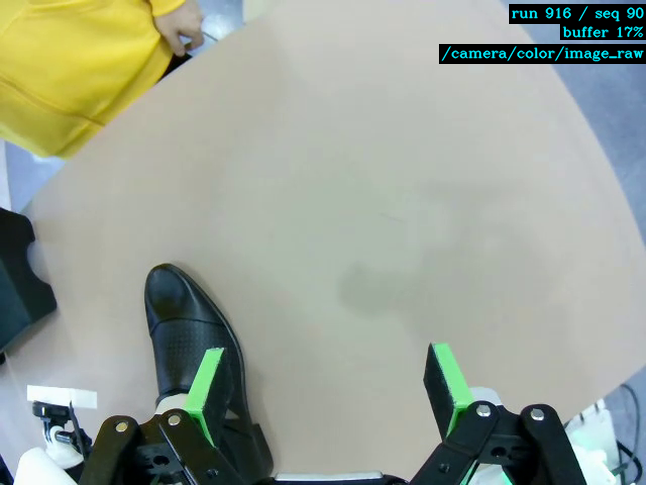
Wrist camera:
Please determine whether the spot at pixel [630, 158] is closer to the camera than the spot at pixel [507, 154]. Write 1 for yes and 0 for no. 0
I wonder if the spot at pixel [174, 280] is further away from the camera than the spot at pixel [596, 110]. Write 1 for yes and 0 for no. 0
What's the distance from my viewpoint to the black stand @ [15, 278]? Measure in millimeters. 382 millimetres
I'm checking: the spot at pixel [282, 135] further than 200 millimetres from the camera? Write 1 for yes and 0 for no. 1
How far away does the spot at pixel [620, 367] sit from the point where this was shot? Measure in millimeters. 302 millimetres
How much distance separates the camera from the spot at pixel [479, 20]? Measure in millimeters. 341 millimetres
